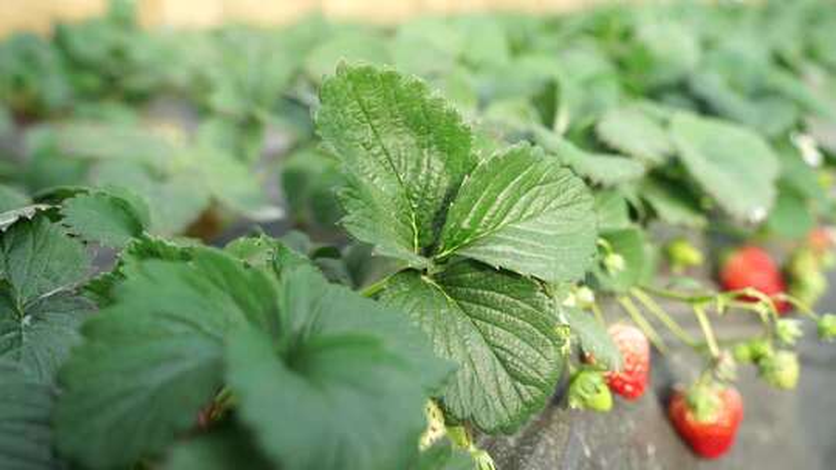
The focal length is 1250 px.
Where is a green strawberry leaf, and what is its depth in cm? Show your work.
Position in the image: (394, 156)
Edge pixels: (367, 67), (426, 265)
Size in the image = sqrt((426 - 367)^2 + (265 - 67)^2) = 207 px
Real size: about 7.3 cm
Distance = focal length * real size / size in the image = 1250 * 7.3 / 207 = 44.1 cm
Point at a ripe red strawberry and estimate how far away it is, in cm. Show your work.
Position in the image: (706, 418)
Edge pixels: (680, 391), (733, 442)
Size in the image = sqrt((733 - 680)^2 + (442 - 391)^2) = 74 px
Real size: about 3.3 cm
Distance = focal length * real size / size in the image = 1250 * 3.3 / 74 = 55.7 cm
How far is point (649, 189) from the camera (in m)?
0.610
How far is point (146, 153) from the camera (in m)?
0.733
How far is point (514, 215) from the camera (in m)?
0.448
